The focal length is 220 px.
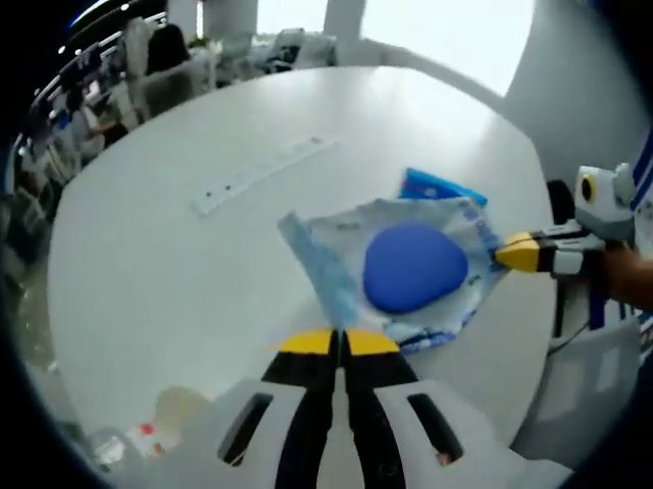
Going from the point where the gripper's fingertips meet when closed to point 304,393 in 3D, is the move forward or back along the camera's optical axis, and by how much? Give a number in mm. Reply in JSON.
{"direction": "back", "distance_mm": 64}

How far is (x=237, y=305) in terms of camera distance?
0.686ft

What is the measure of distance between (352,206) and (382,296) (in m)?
0.19

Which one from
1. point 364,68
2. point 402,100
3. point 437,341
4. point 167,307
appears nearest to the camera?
point 437,341

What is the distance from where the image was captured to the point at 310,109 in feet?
1.60

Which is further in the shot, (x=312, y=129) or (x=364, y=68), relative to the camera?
(x=364, y=68)

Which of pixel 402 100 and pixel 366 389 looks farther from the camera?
pixel 402 100

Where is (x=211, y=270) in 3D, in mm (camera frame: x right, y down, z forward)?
(-147, 36, 226)

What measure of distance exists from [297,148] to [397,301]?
0.34m

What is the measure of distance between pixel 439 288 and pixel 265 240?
201 mm

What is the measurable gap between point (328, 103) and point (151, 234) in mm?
540

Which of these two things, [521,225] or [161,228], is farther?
[521,225]

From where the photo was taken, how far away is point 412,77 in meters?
1.04

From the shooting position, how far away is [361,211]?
170 millimetres

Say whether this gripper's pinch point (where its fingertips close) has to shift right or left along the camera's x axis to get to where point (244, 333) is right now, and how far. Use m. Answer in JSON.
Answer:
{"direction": "left", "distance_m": 0.091}

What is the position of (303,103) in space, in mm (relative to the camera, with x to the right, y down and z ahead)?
(-89, -378, 511)

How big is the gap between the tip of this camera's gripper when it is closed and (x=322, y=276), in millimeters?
29

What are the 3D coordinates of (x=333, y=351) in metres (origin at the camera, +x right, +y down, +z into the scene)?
(-0.001, 0.055, 0.096)

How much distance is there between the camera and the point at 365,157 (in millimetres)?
384

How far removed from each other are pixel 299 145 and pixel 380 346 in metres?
0.38

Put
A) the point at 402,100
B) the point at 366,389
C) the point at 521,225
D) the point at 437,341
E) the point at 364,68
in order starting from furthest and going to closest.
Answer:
the point at 364,68, the point at 402,100, the point at 521,225, the point at 437,341, the point at 366,389

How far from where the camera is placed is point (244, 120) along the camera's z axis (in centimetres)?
42.9

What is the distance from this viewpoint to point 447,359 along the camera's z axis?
199 millimetres

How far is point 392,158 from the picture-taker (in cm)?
39.6

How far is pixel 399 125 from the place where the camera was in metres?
0.50

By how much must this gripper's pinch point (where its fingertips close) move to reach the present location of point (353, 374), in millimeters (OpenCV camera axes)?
(9, 2, -52)

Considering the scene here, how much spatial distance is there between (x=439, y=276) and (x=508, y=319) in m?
0.21
